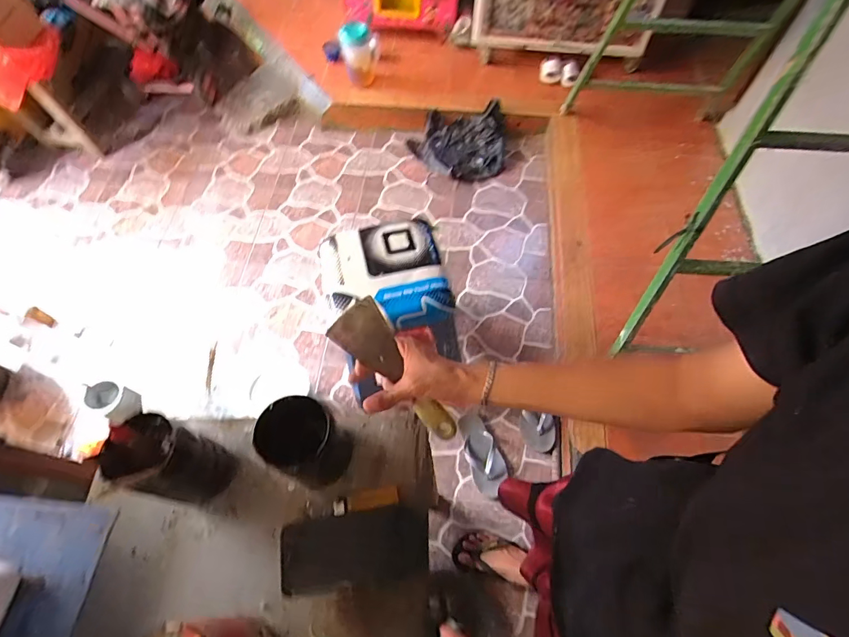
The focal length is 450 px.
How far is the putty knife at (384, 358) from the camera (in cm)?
54.1
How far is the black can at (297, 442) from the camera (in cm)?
55.8
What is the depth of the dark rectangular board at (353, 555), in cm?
55.6
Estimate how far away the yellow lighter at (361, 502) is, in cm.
58.8
